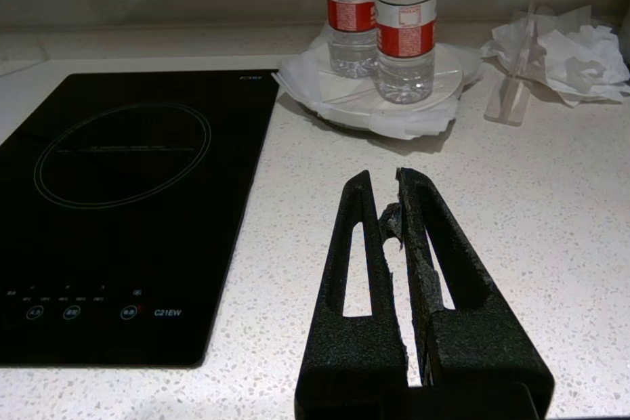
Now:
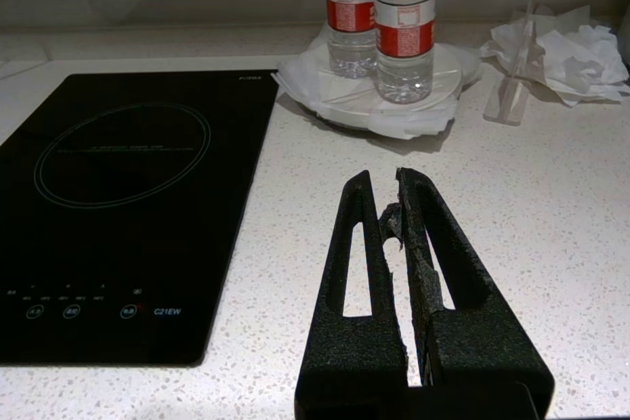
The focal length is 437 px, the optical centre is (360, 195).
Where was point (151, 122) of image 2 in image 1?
[151, 122]
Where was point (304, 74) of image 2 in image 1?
[305, 74]
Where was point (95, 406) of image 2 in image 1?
[95, 408]
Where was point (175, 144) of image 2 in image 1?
[175, 144]
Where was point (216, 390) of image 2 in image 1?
[216, 391]
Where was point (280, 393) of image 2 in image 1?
[281, 395]
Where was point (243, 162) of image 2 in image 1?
[243, 162]
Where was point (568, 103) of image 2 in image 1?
[569, 103]
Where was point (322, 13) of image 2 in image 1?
[323, 13]
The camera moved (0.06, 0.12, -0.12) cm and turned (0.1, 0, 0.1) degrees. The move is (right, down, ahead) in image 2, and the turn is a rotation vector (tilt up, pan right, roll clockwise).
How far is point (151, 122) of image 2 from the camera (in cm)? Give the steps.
Same point in image 1: (151, 122)
Lens distortion: small
Without the rotation = (151, 122) rotated by (-0.1, 0, -0.1) degrees = (151, 123)
Parallax in y = 123 − 122 = 1 px, too small to triangulate
Estimated depth ≈ 52.3 cm
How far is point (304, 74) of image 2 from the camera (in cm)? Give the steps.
Same point in image 1: (305, 74)
Lens distortion: small
Without the rotation = (305, 74) rotated by (-0.1, 0, -0.1) degrees = (305, 75)
Parallax in x = 305 − 304 = 1 px, too small to triangulate
Estimated depth ≈ 53.2 cm
